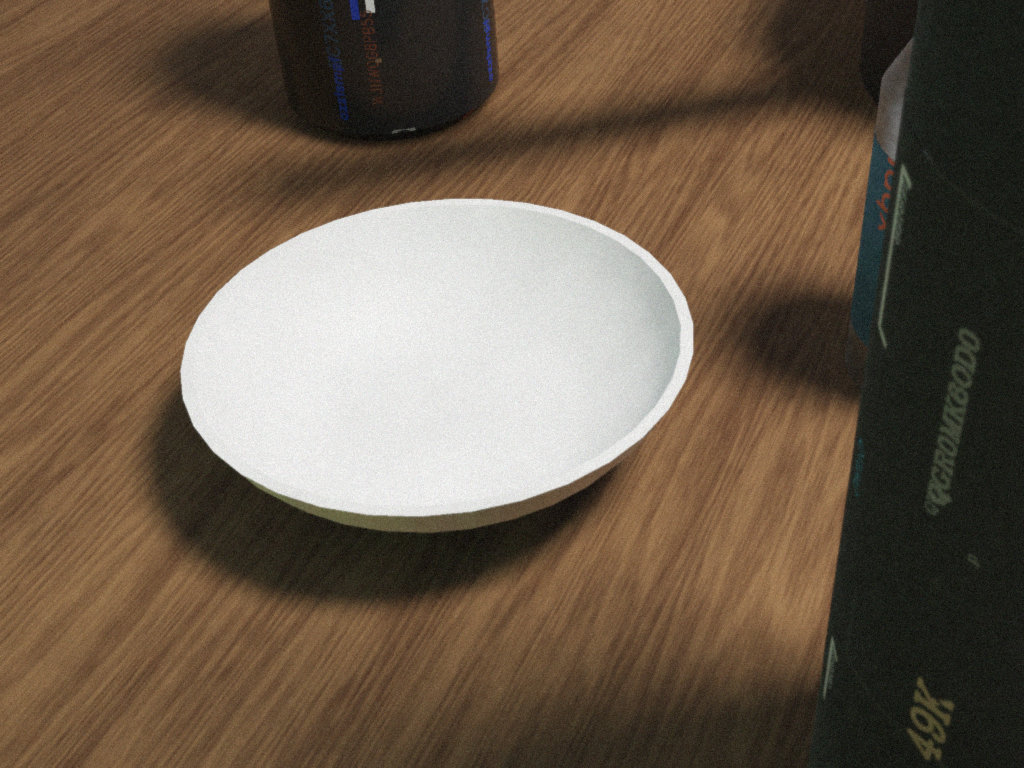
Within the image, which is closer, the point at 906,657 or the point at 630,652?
the point at 906,657

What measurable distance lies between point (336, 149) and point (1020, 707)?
0.34 meters

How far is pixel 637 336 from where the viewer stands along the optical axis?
1.123ft

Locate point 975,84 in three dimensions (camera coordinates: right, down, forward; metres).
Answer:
(0.048, -0.031, 0.137)

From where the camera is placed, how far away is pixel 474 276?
0.37 meters

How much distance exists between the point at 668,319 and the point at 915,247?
0.17 meters

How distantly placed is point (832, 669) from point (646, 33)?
0.36 metres

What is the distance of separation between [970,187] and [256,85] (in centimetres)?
40.5

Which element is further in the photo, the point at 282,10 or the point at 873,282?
the point at 282,10

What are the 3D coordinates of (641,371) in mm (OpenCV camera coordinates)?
(33, -3, 334)

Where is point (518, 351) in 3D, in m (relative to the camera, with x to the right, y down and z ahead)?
(0.002, -0.009, 0.363)

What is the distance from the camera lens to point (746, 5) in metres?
0.54

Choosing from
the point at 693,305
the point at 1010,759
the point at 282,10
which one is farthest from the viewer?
the point at 282,10

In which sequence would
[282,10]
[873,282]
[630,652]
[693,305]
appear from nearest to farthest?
1. [630,652]
2. [873,282]
3. [693,305]
4. [282,10]

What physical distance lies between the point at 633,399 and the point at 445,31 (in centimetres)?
17.6

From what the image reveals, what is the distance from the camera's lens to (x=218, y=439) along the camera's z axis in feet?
0.98

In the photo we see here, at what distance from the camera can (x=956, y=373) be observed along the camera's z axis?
15.5 cm

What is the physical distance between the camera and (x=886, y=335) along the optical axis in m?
0.17

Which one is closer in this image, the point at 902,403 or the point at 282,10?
the point at 902,403

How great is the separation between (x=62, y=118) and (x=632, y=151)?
21.7cm

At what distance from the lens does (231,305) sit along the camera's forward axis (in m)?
0.34

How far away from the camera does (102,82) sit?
51.7 cm

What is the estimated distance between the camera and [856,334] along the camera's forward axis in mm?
343
